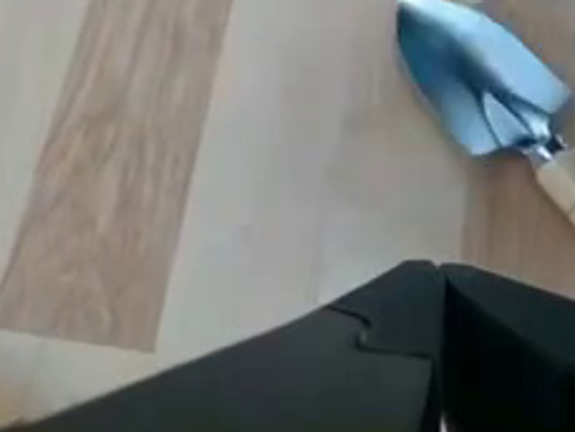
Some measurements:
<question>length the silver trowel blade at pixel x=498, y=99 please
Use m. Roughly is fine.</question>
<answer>~0.07 metres.</answer>
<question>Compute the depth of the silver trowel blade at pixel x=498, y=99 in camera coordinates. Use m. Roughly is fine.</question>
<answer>~0.28 metres.</answer>
